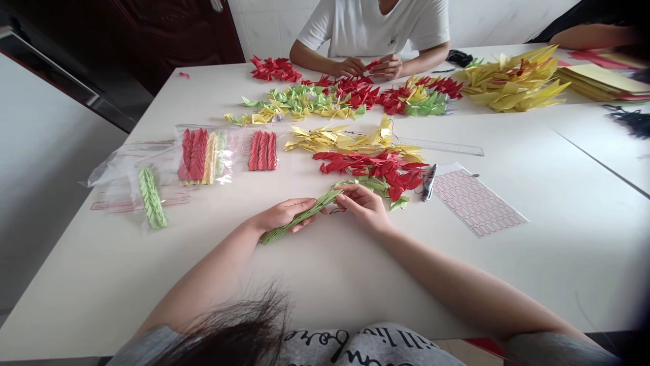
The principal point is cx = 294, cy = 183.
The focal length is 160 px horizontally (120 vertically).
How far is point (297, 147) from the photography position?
427 millimetres

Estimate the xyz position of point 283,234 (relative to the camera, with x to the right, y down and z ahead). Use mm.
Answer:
(-22, 129, 308)

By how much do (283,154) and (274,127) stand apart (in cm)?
13.9

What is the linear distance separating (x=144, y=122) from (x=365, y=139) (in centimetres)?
70.3

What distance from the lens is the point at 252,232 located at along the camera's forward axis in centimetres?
27.1

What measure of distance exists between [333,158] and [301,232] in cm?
23.3

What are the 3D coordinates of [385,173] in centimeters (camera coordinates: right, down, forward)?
(20.1, -3.1, 35.2)

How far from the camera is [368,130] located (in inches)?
18.06

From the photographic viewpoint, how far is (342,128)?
434mm

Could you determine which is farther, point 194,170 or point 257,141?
point 257,141

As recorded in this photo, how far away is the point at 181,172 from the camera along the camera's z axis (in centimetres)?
35.6

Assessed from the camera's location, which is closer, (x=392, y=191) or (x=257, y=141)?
(x=392, y=191)

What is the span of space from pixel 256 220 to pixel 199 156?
245mm

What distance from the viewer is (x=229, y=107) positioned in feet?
1.863

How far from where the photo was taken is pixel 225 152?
410 mm

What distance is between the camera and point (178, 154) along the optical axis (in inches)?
14.93

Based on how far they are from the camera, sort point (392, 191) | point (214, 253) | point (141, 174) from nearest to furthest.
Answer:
1. point (214, 253)
2. point (392, 191)
3. point (141, 174)

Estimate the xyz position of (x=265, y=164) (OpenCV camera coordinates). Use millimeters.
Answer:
(-72, -63, 403)

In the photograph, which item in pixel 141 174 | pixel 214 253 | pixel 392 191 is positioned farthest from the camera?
pixel 141 174

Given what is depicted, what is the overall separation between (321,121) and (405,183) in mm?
338

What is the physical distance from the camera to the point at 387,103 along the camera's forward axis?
0.512 metres

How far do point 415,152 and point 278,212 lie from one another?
400 millimetres
